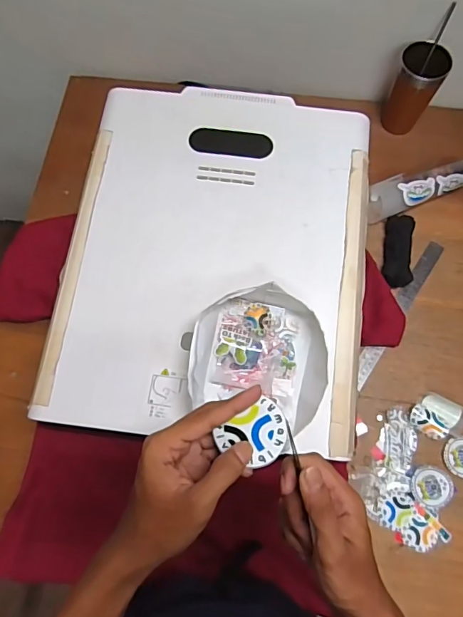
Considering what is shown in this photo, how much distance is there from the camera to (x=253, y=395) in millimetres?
363

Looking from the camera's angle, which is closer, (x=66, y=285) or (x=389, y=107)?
(x=66, y=285)

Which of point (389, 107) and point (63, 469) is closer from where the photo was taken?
point (63, 469)

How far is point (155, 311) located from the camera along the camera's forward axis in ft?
1.971

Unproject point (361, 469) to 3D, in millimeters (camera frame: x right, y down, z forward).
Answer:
(199, 246, 687)

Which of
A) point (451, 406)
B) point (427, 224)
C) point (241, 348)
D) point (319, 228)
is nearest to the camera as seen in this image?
point (241, 348)

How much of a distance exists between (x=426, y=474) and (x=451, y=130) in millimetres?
632

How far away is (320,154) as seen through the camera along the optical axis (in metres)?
0.652

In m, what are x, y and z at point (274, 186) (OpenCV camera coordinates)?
(0.061, -0.173, 0.637)

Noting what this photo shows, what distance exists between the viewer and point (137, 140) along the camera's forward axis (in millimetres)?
666

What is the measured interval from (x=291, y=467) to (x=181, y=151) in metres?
0.481

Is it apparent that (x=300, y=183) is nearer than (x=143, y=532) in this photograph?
No

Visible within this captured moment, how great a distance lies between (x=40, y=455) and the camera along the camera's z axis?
63.2 cm

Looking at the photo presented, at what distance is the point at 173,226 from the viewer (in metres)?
0.633

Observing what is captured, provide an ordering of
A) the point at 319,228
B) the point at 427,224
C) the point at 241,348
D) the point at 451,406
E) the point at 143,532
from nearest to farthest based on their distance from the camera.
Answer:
the point at 143,532, the point at 241,348, the point at 319,228, the point at 451,406, the point at 427,224

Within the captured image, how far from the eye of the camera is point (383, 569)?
648 mm

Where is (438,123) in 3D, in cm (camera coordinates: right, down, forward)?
(39.9, -35.6, 86.7)

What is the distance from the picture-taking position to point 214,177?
0.650 m

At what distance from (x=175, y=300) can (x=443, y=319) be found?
458 mm

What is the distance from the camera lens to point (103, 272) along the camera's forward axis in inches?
24.13

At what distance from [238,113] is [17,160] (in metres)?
1.411

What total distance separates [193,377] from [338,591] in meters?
0.251

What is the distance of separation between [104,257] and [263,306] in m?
0.229
